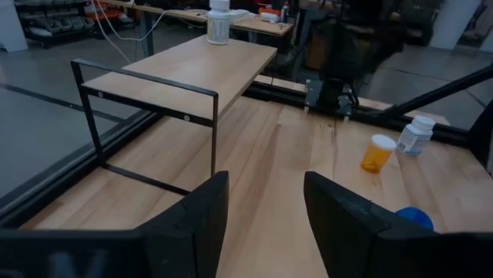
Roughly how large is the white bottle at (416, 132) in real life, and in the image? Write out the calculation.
Actual size ≈ 9.0 cm
Endpoints: (406, 154), (425, 116)
Size in the image = √((425 - 406)² + (154 - 116)²) = 42 px
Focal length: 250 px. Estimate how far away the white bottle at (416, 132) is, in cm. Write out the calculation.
Depth = focal length · actual size / size in the image = 250 · 9.0 / 42 = 53.6 cm
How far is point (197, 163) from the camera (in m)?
0.454
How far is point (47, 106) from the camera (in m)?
2.209
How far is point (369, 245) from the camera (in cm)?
6.1
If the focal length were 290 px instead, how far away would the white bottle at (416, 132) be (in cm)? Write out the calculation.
Depth = focal length · actual size / size in the image = 290 · 9.0 / 42 = 62.1 cm
